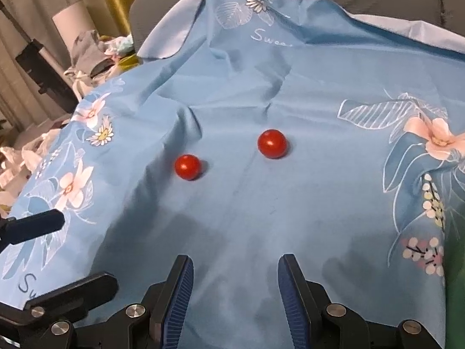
The real width of the dark red tomato at [273, 145] is roughly 3.0 cm.
The picture puts the light blue flowered cloth at a depth of 24.2 cm.
The depth of the dark red tomato at [273, 145] is 26.6 cm.
